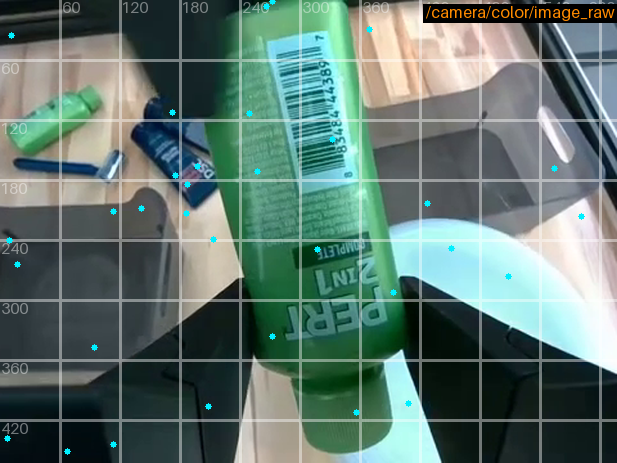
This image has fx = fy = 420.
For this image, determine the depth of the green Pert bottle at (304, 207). Approx. 8.5 cm
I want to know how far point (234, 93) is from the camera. Approx. 8.2 cm
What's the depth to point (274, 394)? Approx. 33.5 cm
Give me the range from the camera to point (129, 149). Approx. 43.2 cm
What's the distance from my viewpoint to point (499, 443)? Approx. 6.6 cm
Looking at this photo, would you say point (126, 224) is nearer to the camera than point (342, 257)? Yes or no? No
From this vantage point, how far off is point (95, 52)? Approx. 49.2 cm
